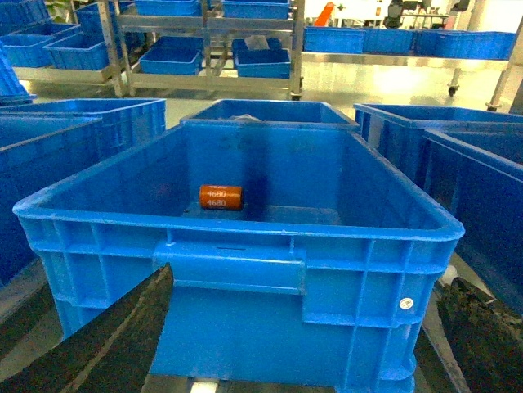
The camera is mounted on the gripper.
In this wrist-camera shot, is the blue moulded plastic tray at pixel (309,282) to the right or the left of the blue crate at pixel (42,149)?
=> right
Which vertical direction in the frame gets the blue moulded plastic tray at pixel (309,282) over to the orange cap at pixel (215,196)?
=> up
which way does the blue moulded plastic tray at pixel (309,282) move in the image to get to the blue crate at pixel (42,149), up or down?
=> up
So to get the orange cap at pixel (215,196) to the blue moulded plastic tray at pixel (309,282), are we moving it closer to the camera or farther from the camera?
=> closer
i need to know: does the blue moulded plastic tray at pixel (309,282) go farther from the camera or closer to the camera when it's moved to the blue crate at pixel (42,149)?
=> farther
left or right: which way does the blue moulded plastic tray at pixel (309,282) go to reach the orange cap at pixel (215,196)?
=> left
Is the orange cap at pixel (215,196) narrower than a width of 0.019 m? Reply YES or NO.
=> NO
